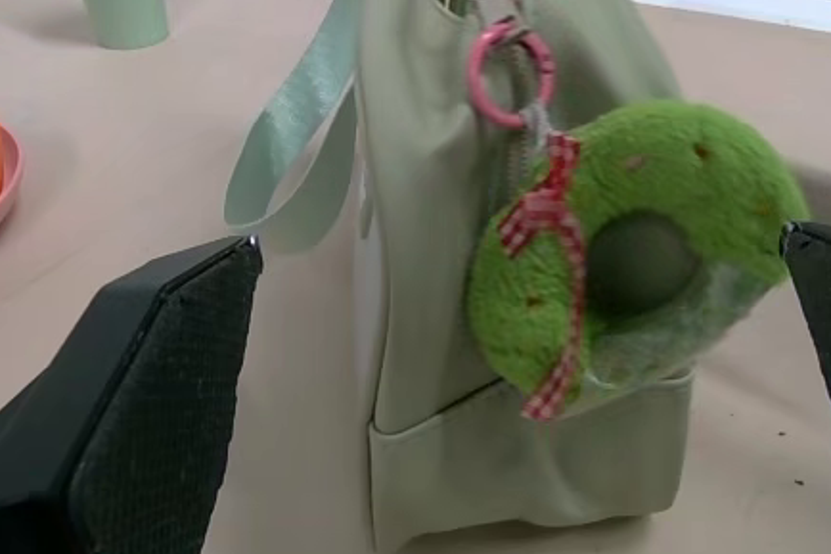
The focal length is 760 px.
Query: Quick check: width of the green plush keychain?
a) 7 centimetres b) 14 centimetres
Result: a)
Query: Tell me the distance from the viewpoint to the green plush keychain.
a) 15 centimetres b) 29 centimetres
Result: a)
